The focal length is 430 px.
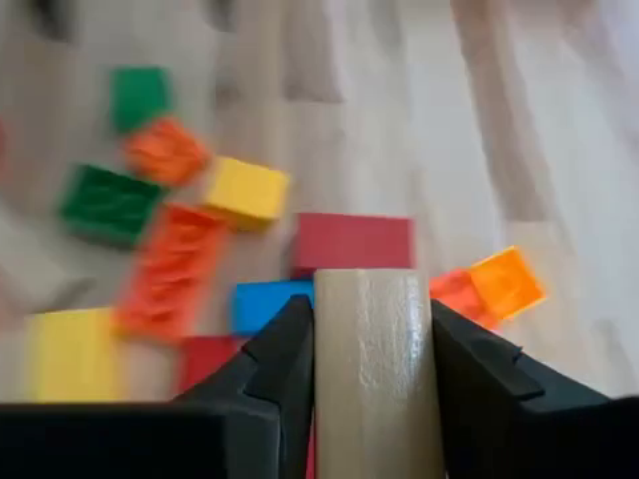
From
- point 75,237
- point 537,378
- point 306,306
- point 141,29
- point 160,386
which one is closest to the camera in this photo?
point 537,378

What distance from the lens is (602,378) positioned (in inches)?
9.02

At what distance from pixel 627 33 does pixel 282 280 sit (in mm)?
344

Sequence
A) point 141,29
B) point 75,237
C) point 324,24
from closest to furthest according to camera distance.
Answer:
point 75,237 → point 141,29 → point 324,24

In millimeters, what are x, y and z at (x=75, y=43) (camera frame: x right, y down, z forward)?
(-152, -122, 270)

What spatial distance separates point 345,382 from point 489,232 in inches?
7.73

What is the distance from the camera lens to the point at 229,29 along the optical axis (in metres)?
0.29

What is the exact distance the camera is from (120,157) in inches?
9.62

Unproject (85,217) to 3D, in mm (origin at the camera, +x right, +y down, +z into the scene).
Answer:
(-112, -10, 207)

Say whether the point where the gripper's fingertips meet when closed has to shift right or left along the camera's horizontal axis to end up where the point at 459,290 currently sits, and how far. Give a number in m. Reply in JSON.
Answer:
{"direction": "right", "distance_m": 0.058}

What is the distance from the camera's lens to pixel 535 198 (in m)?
0.27

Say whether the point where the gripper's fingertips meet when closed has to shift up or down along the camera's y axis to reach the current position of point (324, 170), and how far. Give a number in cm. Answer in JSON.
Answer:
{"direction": "up", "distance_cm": 6.0}

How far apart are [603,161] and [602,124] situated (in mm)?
32

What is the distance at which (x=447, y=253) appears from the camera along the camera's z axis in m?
0.25

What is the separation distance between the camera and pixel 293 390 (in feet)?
0.23

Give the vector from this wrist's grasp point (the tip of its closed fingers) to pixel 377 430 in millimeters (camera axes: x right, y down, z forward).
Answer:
(-2, 18, -26)

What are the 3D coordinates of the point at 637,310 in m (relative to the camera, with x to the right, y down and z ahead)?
(0.187, 0.042, 0.247)

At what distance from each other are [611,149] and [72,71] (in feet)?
1.16

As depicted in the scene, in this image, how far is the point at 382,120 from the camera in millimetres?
277

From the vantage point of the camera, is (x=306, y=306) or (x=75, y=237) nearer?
(x=306, y=306)

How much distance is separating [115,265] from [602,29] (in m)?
0.39

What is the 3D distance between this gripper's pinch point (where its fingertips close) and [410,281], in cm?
1.7

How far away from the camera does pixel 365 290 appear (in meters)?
0.10

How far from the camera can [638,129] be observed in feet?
0.99

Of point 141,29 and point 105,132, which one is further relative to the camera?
point 141,29

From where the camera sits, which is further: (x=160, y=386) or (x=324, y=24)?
(x=324, y=24)

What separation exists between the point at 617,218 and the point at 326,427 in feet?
0.89
